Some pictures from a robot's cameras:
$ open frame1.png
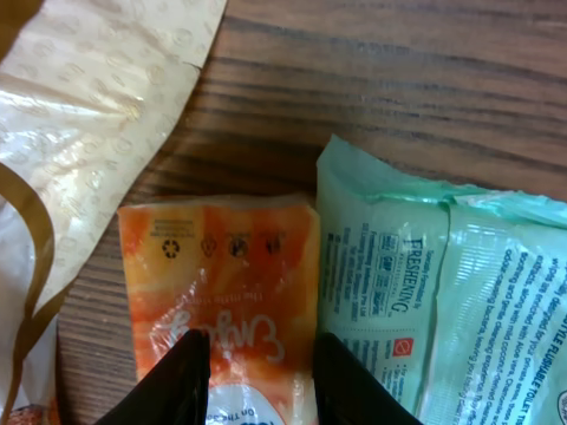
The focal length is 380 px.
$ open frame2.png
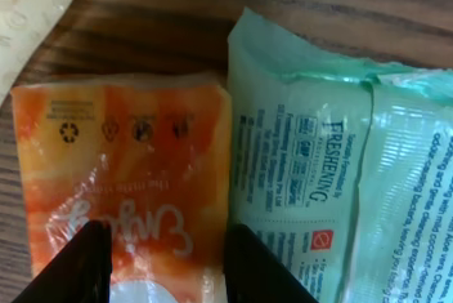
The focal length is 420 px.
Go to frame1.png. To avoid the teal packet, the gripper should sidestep left.
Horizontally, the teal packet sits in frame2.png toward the right.
